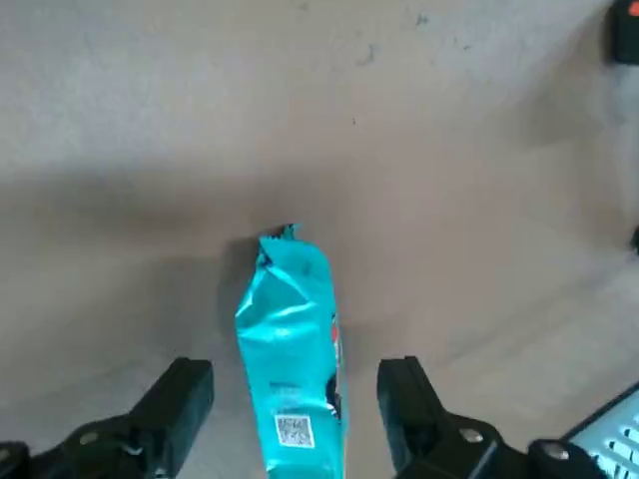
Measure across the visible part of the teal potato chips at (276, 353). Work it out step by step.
Real size ≈ 3.8 cm
Edges: (242, 356), (337, 350)
Size in the image = √((337 − 242)² + (356 − 350)²) = 95 px
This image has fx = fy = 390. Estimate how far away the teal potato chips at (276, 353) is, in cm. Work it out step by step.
Distance from the camera = focal length × real size / size in the image = 390 × 3.8 / 95 = 15.6 cm
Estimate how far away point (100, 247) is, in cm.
15.4
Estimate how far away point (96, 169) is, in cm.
14.9
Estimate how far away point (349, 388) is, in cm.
21.8
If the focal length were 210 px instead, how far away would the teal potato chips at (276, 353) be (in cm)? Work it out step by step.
Distance from the camera = focal length × real size / size in the image = 210 × 3.8 / 95 = 8.4 cm
